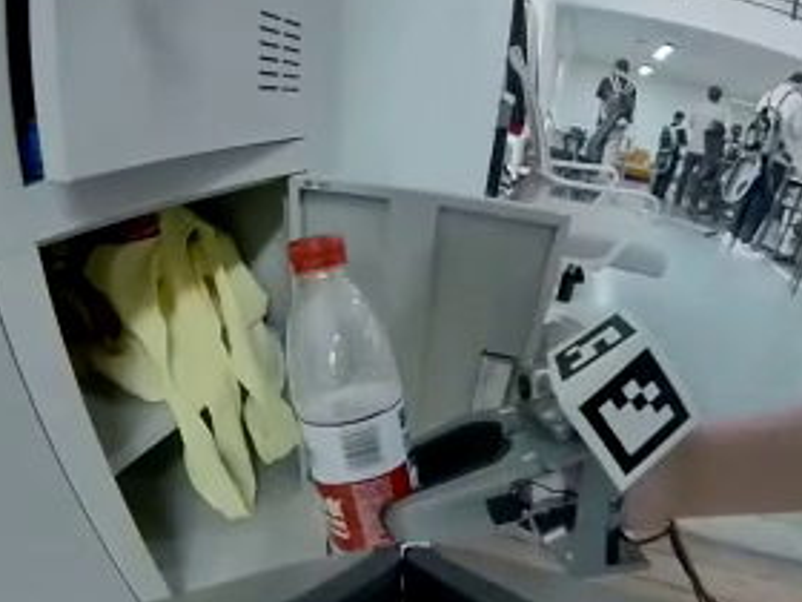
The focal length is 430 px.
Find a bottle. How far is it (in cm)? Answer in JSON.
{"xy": [342, 359], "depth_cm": 23.4}
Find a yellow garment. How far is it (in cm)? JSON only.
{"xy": [187, 305], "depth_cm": 41.7}
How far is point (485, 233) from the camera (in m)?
0.370
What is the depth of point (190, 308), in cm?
41.8
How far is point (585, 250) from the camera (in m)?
1.104
